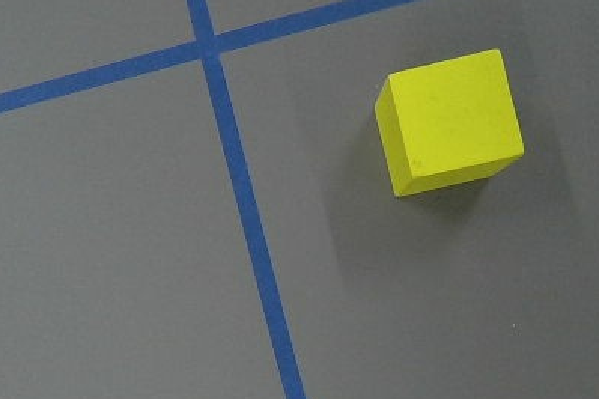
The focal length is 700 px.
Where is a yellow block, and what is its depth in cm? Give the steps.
Position in the image: (446, 112)
Edges: (381, 139), (514, 107)
Span in pixels = √((514 - 381)² + (139 - 107)²) = 137 px
Real span ≈ 6.2 cm
Depth = focal length · real span / span in pixels = 700 · 6.2 / 137 = 31.7 cm
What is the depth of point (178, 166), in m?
0.369
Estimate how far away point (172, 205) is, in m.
0.370
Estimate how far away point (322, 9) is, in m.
0.365
